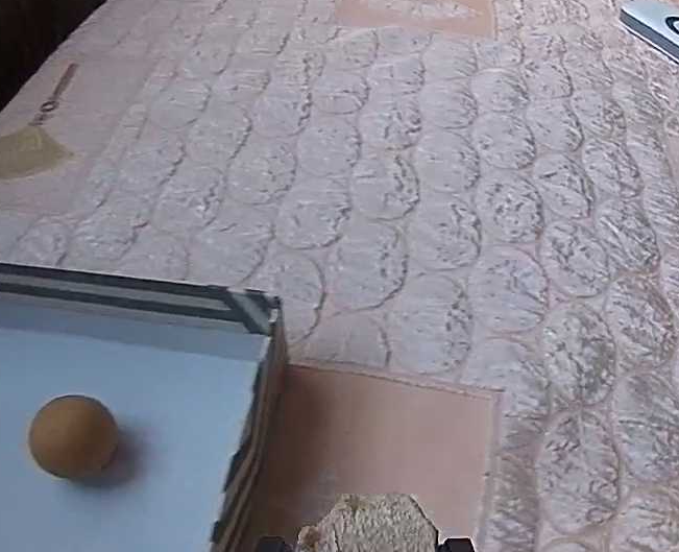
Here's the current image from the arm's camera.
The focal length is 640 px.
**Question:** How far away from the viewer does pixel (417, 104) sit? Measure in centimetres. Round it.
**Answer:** About 32cm

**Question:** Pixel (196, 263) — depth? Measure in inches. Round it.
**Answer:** About 10in

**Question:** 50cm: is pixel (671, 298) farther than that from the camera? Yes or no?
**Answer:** No

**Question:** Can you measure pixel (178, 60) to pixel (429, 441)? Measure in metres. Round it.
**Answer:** About 0.27m

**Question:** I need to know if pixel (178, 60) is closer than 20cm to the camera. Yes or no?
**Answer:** No

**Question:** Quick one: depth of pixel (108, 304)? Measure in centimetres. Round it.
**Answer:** About 21cm

